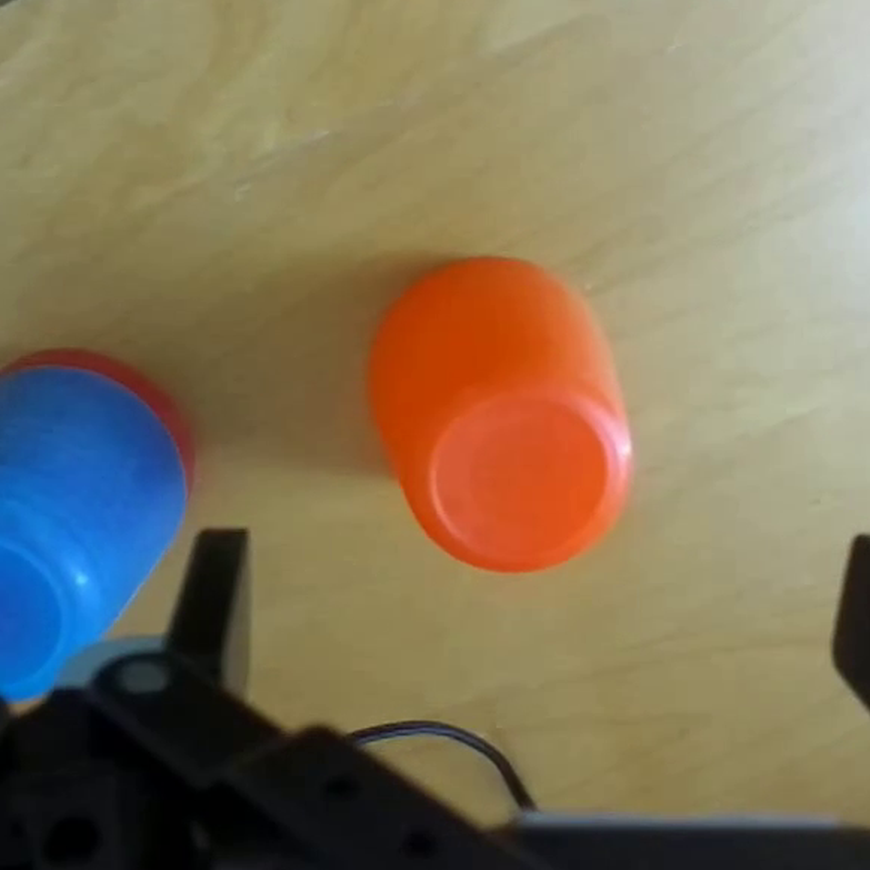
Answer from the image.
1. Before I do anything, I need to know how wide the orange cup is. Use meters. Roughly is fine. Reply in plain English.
0.06 m
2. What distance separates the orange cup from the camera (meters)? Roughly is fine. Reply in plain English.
Roughly 0.26 m from the viewpoint.
